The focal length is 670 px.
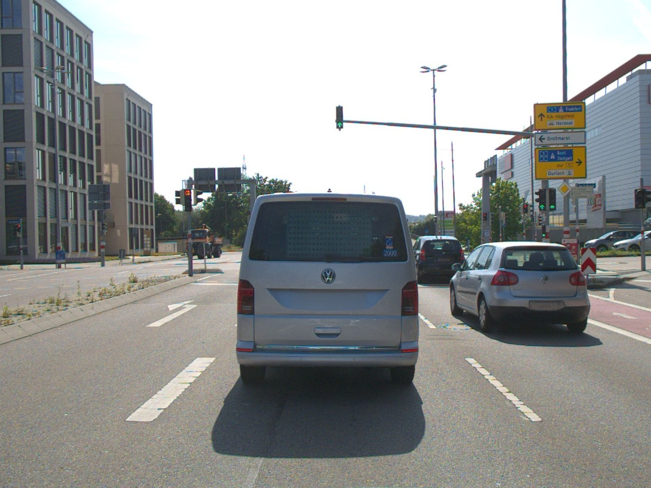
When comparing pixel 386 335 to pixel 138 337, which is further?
pixel 138 337

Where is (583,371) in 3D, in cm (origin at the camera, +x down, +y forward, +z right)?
(142, 775, 302)

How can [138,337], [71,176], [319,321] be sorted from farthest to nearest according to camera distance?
[71,176] → [138,337] → [319,321]

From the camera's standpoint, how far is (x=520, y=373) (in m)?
7.63

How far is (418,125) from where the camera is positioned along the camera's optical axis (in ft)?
84.9

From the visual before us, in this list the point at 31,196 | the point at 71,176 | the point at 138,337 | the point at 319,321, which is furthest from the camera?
the point at 71,176

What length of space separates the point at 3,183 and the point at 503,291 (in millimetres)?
66576

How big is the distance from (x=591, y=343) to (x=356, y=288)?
519 cm

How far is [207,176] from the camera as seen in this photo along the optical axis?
172 feet

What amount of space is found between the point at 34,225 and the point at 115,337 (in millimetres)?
62049

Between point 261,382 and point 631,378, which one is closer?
point 261,382

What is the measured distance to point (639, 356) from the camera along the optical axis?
340 inches

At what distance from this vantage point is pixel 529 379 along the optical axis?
23.9 ft

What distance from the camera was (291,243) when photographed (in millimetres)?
6225

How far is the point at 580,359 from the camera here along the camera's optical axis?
846 centimetres

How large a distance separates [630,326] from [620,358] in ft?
11.4

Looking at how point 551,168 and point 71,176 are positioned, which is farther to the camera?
point 71,176

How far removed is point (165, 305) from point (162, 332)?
14.8ft

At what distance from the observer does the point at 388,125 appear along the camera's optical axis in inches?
1021

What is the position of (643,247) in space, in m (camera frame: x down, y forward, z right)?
(0.21, 40.31, 19.49)

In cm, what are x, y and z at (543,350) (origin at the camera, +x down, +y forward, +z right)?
(140, 911, 299)

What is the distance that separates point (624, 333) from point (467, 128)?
1611cm

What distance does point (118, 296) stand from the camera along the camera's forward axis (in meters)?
15.7
